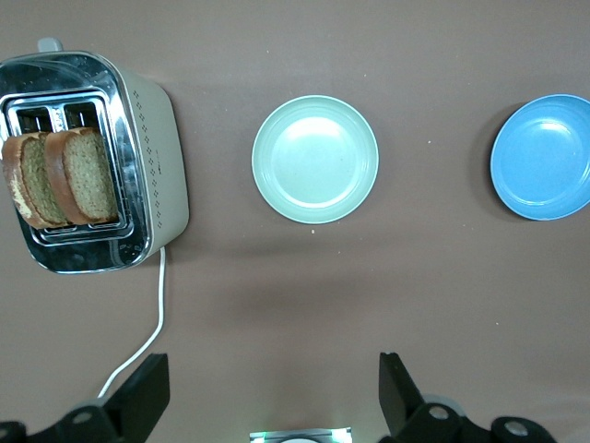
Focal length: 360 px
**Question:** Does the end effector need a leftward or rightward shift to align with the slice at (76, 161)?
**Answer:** left

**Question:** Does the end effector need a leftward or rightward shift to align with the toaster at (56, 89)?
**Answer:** left

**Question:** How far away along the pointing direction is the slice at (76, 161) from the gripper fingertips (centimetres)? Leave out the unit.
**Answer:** 22.1

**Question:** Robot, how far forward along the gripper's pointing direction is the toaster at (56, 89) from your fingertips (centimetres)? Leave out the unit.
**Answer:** 23.5

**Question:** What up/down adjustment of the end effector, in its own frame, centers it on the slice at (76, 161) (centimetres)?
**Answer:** up 11.1

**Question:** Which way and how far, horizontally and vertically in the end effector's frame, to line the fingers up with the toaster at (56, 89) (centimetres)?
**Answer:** left 25.1, up 18.8

